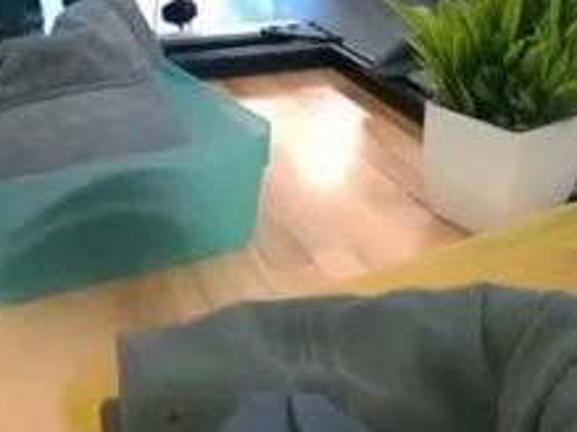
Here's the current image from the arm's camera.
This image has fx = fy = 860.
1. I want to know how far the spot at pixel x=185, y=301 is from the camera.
426 mm
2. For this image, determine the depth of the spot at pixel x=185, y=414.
207 mm
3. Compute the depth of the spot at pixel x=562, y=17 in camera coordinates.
448 mm
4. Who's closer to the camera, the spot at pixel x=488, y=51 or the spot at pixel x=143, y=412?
the spot at pixel x=143, y=412
